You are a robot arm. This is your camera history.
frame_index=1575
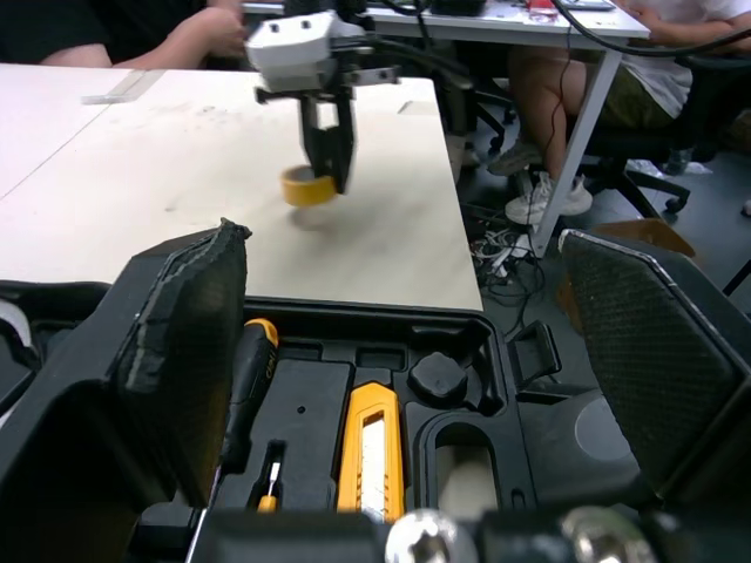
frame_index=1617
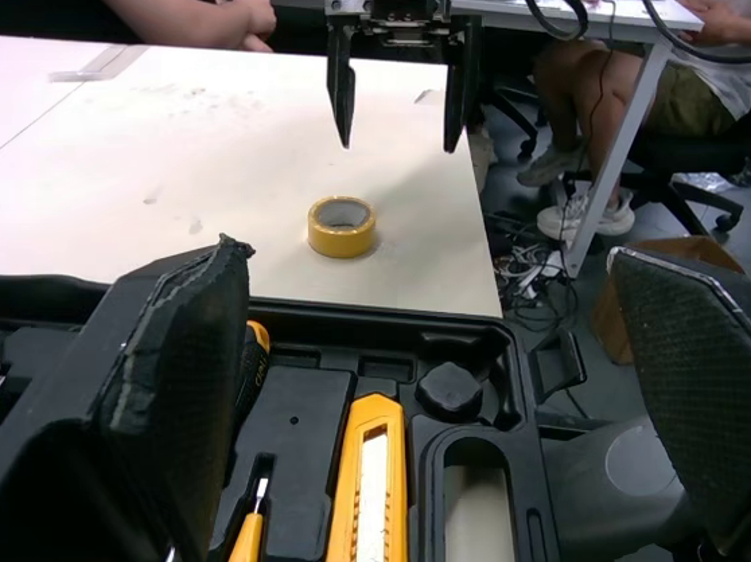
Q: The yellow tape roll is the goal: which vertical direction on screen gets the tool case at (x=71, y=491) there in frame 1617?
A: up
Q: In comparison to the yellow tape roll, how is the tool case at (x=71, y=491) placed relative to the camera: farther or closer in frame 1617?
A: closer
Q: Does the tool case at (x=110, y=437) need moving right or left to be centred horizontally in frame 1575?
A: right
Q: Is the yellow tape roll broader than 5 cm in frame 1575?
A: No.
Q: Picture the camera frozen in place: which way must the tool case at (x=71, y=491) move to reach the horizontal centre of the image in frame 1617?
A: right
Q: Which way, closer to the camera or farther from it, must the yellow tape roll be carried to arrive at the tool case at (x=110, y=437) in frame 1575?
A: closer
